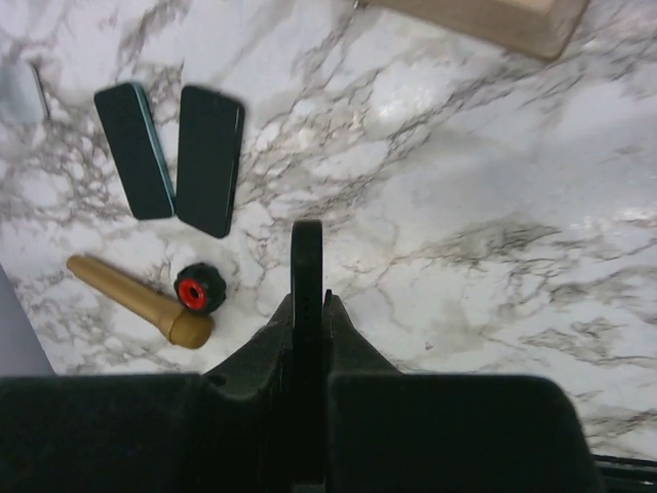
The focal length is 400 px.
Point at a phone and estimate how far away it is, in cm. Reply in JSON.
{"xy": [121, 105], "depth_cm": 42.1}
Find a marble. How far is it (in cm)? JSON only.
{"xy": [477, 179], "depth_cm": 31.0}
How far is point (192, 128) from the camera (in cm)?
39.5
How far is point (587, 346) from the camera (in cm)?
31.8
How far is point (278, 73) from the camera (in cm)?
34.7
